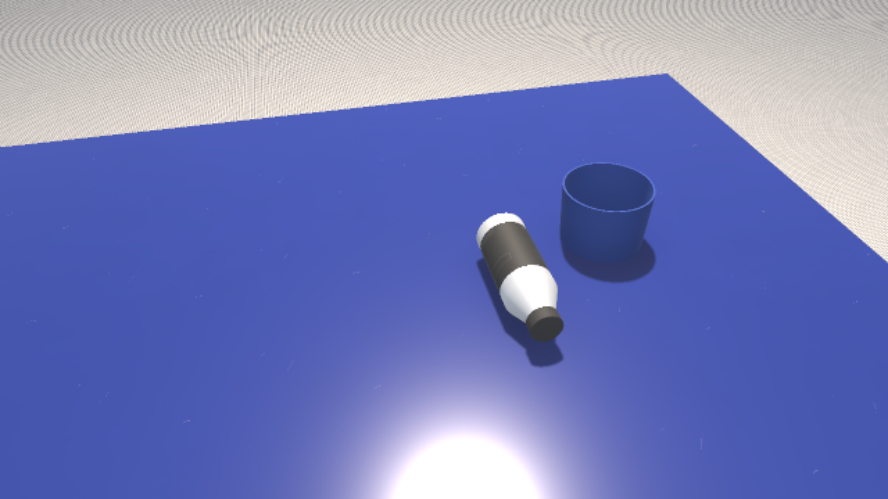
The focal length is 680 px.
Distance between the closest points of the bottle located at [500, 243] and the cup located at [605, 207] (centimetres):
4.2 cm
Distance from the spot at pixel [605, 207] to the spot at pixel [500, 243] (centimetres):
16.9 cm
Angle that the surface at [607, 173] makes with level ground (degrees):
88°
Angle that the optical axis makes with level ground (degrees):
38°
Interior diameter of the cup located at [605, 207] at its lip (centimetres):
8.8 cm
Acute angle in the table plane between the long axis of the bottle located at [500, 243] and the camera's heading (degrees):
12°
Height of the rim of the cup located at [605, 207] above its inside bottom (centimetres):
5.9 cm
